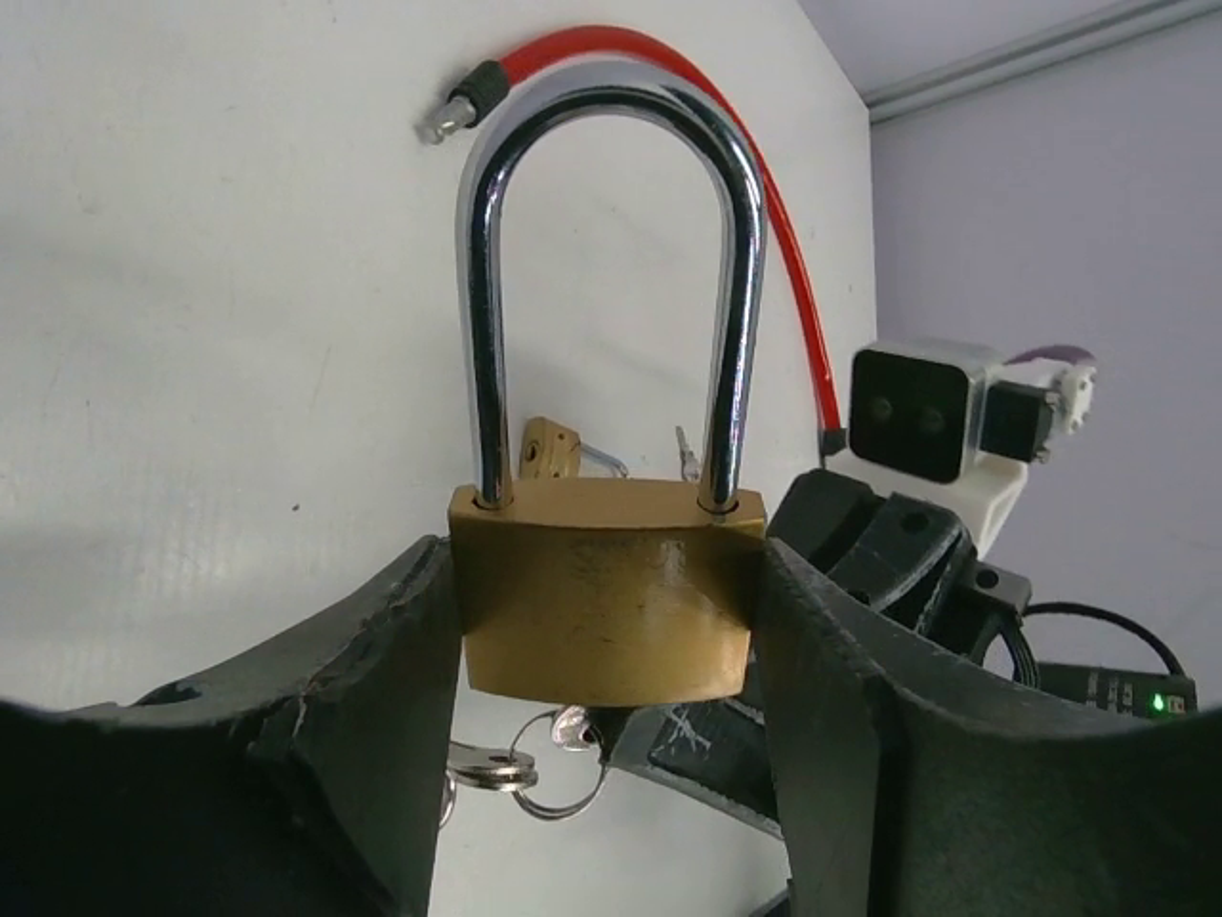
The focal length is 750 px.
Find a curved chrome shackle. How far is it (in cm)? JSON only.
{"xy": [600, 86], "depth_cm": 10.3}
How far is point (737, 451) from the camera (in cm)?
13.0
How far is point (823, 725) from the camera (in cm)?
9.4
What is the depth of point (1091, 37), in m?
0.688
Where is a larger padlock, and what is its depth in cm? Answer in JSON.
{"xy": [604, 587], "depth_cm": 13.5}
